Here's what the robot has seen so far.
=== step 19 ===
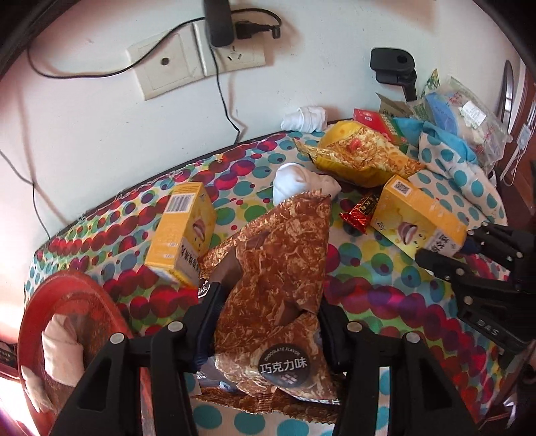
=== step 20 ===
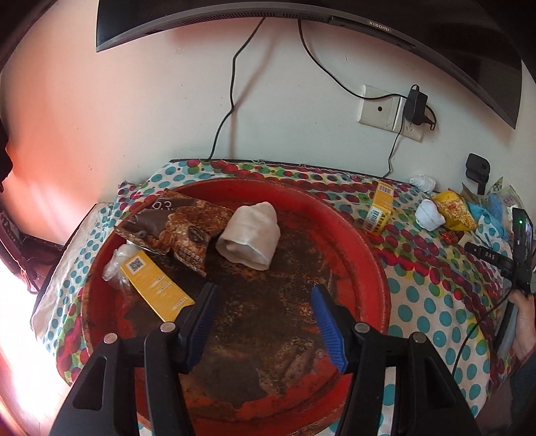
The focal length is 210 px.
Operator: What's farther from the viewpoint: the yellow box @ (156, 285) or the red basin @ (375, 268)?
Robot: red basin
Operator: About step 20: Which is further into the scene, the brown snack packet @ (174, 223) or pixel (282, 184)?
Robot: pixel (282, 184)
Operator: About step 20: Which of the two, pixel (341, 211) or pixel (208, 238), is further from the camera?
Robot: pixel (341, 211)
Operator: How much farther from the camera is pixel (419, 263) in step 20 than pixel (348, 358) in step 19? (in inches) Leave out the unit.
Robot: 7.2
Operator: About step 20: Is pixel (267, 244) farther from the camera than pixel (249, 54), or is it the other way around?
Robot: pixel (249, 54)
